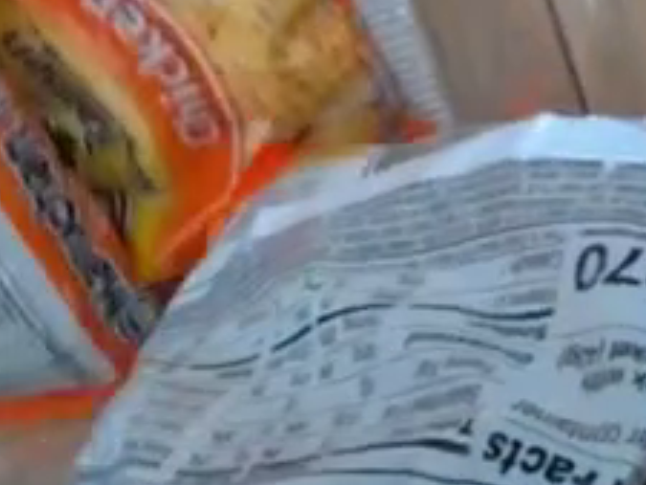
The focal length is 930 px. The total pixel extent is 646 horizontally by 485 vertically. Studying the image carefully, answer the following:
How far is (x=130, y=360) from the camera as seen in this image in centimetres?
24.7

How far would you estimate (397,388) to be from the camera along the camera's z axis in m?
0.102

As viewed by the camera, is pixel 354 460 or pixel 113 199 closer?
pixel 354 460

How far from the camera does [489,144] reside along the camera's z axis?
0.120 metres

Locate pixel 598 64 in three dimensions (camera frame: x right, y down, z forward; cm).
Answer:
(8.1, -5.2, 26.8)

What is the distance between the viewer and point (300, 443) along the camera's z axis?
4.15 inches

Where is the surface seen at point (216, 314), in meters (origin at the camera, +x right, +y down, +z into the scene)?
(-0.015, 0.011, 0.140)

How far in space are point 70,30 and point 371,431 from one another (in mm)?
142

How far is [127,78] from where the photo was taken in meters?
0.217

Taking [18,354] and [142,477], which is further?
[18,354]

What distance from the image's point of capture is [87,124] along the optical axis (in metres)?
0.225

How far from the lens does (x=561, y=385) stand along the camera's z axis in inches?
3.59

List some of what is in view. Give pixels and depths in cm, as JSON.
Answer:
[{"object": "orange-trimmed noodle packet", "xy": [460, 360], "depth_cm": 9.9}]

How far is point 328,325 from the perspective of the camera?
11.8 cm

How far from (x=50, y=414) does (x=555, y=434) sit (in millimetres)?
201

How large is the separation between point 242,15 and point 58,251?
0.227 feet

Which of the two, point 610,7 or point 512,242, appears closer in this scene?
point 512,242
